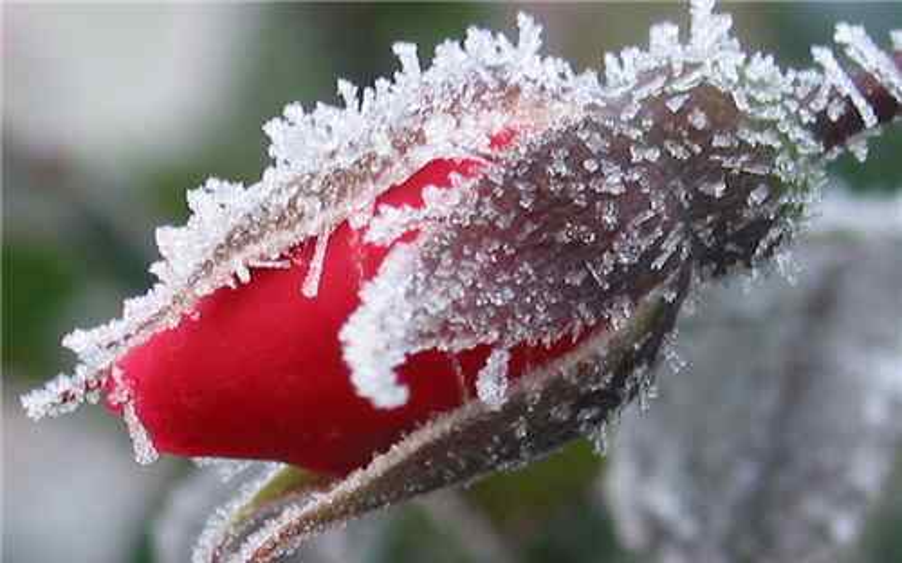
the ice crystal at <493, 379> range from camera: 117 mm
